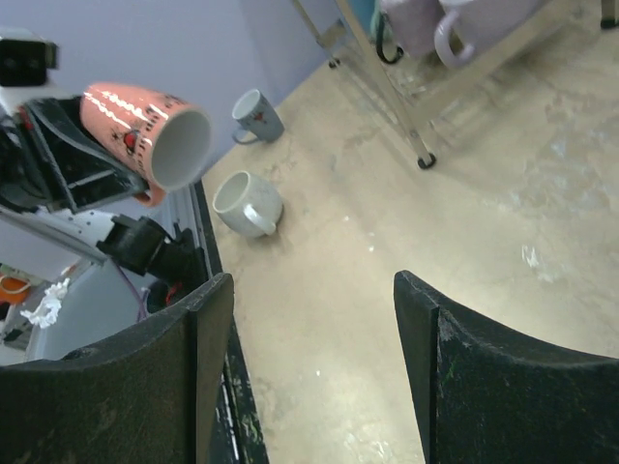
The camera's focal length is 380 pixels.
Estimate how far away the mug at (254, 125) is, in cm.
72.0
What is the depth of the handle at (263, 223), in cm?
55.0
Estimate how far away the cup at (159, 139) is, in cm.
28.6
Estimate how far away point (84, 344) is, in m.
0.79
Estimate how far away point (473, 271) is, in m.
0.40
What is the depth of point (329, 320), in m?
0.47
